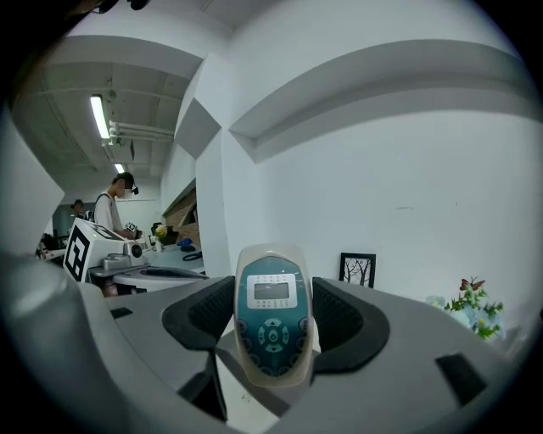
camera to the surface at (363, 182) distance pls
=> 34.8 centimetres.
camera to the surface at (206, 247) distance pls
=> 70.0 centimetres.
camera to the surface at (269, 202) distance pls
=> 60.5 centimetres.
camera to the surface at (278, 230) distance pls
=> 57.9 centimetres.
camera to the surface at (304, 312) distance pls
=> 7.4 centimetres.
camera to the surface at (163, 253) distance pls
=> 106.8 centimetres.
